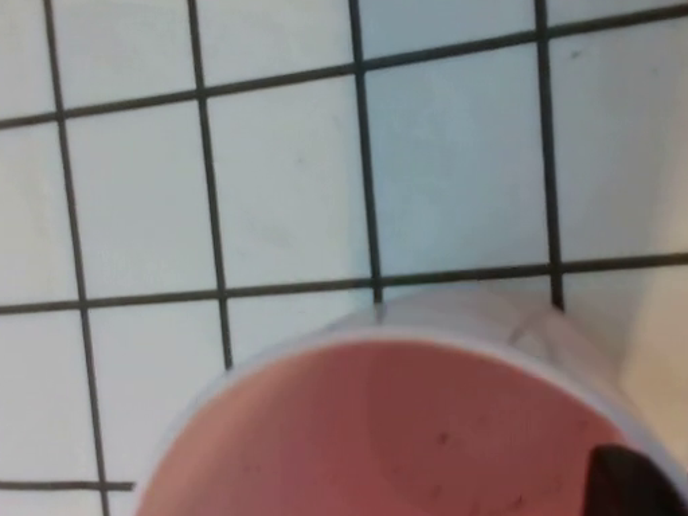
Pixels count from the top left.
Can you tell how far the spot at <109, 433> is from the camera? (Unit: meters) Roughly 0.205 m.
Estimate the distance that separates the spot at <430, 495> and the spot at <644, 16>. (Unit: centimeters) 10.8 cm or so.
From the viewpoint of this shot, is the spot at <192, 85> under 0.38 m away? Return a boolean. true
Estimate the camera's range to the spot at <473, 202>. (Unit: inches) About 6.7 in.
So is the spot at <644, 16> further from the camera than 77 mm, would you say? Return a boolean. true
